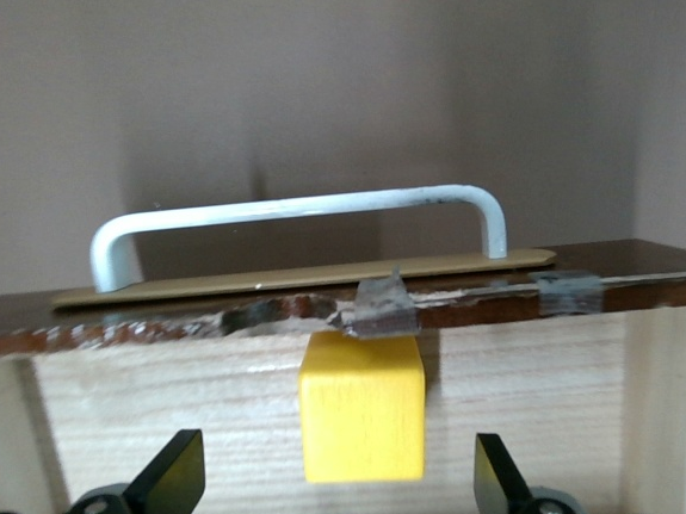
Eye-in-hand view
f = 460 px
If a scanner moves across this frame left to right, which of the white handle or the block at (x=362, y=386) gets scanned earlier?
The white handle.
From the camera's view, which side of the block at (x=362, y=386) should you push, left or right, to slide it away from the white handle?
Left.
